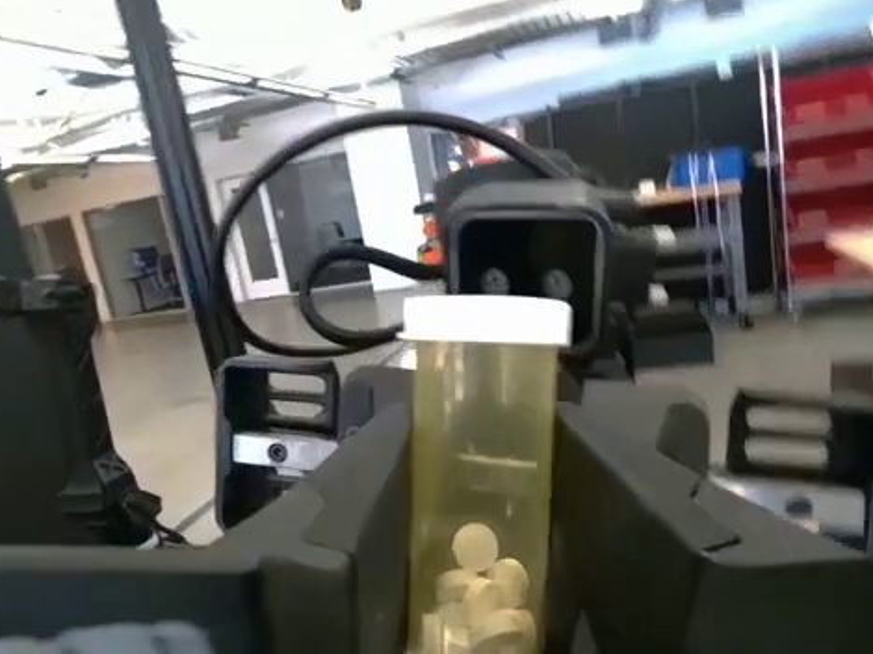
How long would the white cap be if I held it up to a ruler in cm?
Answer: Approximately 2.6 centimetres.
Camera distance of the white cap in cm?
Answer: Approximately 9.4 centimetres.
